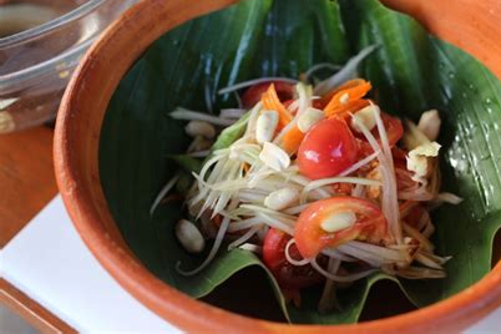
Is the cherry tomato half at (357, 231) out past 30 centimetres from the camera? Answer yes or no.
Yes

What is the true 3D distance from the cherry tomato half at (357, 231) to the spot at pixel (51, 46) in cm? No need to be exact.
That's roughly 17 centimetres.

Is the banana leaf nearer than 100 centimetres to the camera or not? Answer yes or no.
Yes

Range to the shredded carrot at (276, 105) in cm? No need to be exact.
Its depth is about 45 centimetres.

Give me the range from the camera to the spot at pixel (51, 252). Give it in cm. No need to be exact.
It's 45 centimetres away.

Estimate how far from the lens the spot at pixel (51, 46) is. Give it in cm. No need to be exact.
The depth is 48 centimetres.

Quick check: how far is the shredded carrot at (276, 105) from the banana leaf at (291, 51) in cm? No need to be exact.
That's roughly 5 centimetres.

